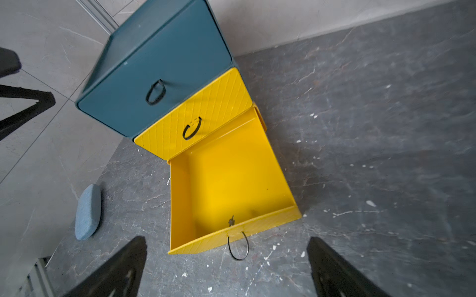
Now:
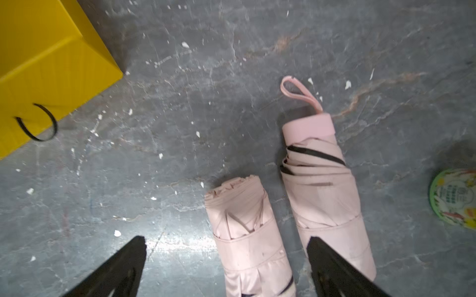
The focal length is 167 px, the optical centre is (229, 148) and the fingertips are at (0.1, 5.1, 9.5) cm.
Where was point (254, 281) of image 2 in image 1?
out of view
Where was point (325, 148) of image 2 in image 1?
out of view
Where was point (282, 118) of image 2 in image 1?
out of view
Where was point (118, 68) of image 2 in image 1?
[299, 212]
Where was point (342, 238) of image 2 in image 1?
out of view
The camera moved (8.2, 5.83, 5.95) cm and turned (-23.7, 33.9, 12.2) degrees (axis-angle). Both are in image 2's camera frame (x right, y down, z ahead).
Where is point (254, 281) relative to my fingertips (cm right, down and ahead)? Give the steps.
Match in image 1: out of view, so can't triangulate
Depth by eye ≈ 15.3 cm
Right of the camera ≈ 2.4 cm
Down from the camera ≈ 11.4 cm
From the fingertips = (right, down, depth) - fingertips = (2.4, 11.4, 15.3) - (0.1, 5.1, 9.5) = (2.3, 6.3, 5.8) cm
Between the fingers? no
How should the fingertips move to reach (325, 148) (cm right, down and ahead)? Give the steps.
Match in image 1: out of view, so can't triangulate
Depth by eye ≈ 17.5 cm
Right of the camera = (x - centre x) * depth / focal length = (325 - 229) * 17.5 / 167 = 10.1 cm
Down from the camera = (y - centre y) * depth / focal length = (148 - 148) * 17.5 / 167 = 0.0 cm
From the fingertips = (right, down, depth) - fingertips = (10.1, 0.0, 17.5) - (0.1, 5.1, 9.5) = (10.0, -5.1, 8.0) cm
Between the fingers? no
